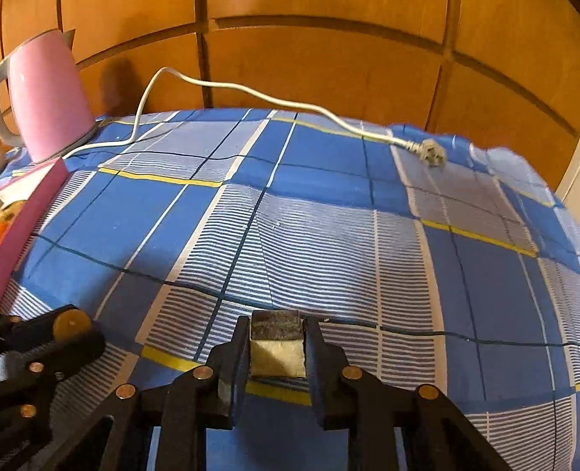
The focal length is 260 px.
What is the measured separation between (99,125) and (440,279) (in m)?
0.559

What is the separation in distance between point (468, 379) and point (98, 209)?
32.0 cm

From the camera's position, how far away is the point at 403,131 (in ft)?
1.160

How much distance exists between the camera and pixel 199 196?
21.0cm

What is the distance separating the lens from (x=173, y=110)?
408 millimetres

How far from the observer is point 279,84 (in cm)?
36.1

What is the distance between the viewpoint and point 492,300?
0.485 ft

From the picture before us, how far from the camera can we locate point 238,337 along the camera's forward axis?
9.5 cm

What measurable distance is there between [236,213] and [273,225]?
1.22 inches

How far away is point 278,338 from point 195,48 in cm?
45.0

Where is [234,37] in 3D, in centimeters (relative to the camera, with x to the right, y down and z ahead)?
(-8.1, -31.8, 31.1)

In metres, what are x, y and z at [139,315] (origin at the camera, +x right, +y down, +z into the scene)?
(-0.090, 0.047, 0.128)

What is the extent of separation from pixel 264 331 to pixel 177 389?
0.051 meters

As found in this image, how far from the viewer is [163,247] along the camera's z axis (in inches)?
6.63

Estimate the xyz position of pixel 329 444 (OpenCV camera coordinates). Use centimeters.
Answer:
(2.0, 9.4, 8.7)

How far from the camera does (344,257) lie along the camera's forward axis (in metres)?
0.170

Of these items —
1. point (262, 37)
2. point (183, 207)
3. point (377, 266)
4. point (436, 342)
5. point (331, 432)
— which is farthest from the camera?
point (262, 37)

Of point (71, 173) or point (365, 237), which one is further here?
point (71, 173)

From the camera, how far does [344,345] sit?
0.126 meters

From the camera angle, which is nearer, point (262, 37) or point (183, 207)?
point (183, 207)

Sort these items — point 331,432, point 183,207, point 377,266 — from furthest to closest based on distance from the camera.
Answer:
point 183,207, point 377,266, point 331,432

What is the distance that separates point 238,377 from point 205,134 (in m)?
0.305

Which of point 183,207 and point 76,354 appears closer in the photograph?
point 76,354
